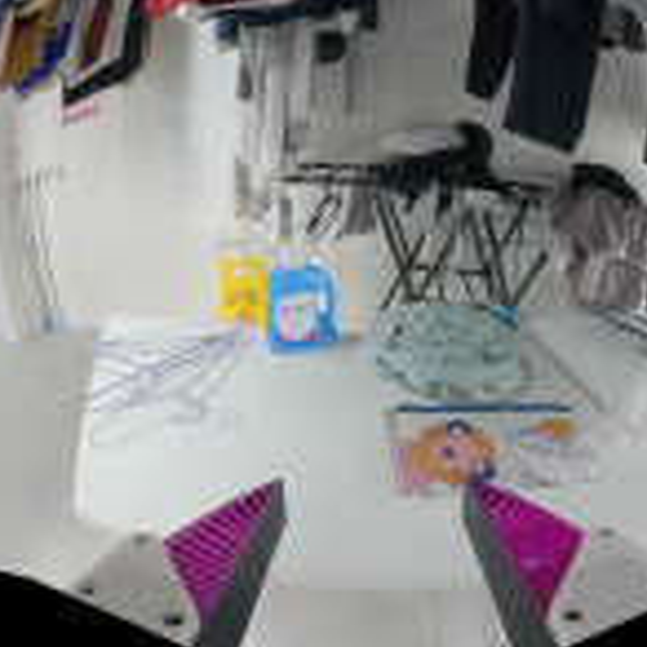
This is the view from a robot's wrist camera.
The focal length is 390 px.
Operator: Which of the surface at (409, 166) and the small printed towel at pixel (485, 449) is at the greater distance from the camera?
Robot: surface at (409, 166)
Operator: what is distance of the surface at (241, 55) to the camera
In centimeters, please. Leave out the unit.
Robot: 99.9
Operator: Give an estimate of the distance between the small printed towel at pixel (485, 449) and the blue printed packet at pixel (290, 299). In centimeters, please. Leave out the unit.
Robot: 47.0
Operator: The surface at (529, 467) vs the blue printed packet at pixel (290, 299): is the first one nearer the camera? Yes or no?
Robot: Yes
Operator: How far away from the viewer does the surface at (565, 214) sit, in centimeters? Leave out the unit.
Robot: 110.9
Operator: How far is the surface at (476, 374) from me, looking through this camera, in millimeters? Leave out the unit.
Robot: 640
